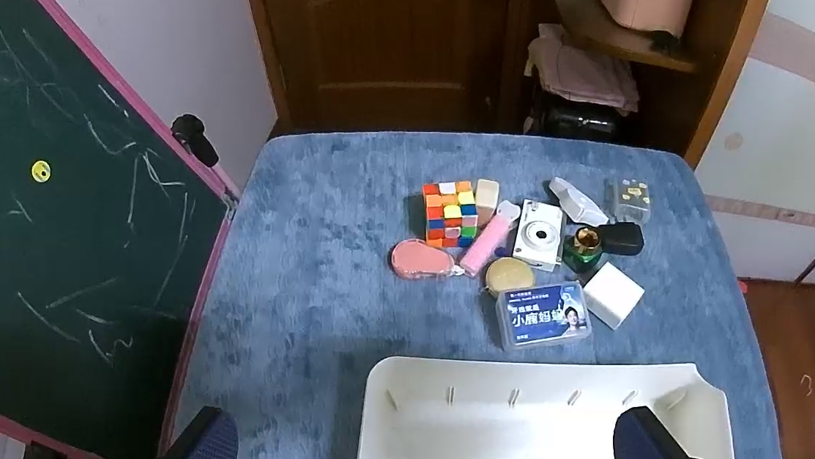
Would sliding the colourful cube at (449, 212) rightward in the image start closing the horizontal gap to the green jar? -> yes
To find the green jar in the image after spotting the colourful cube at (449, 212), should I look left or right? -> right
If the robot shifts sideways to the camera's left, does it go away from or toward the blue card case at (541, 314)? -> away from
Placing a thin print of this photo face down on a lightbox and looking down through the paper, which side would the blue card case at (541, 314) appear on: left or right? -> left
